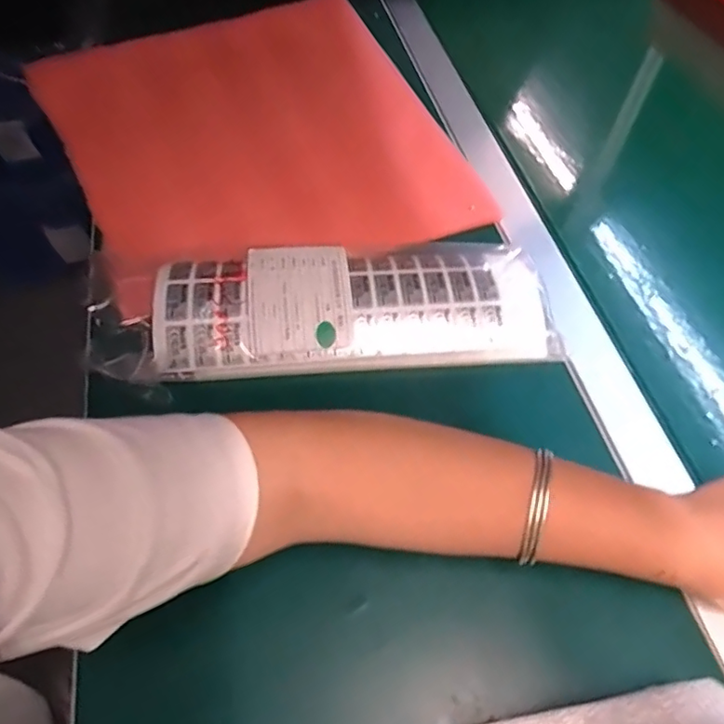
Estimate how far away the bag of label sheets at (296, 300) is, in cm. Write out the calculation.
Edge pixels: (91, 325), (545, 300)
Physical size ~ 34.2 cm
Size in the image = sqrt((545 - 91)**2 + (325 - 300)**2) = 455 px
Focal length ~ 570 px
Depth = focal length * physical size / size in the image = 570 * 34.2 / 455 = 42.8 cm
